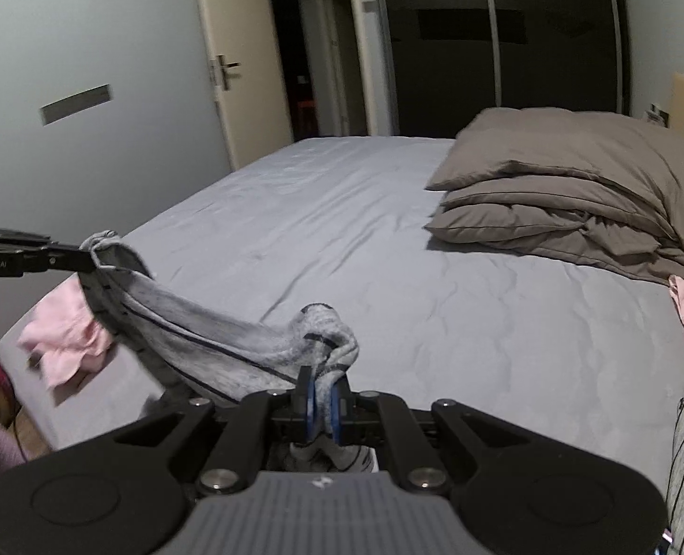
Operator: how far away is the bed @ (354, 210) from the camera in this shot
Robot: Close to 84.4 centimetres.
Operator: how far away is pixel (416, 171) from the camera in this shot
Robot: Close to 106.5 centimetres.
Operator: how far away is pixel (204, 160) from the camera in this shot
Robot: Close to 199.4 centimetres.
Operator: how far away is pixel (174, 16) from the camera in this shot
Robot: Close to 147.9 centimetres.
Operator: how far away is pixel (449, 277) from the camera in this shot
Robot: Close to 58.0 centimetres.
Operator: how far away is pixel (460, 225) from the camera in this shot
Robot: Close to 63.2 centimetres.
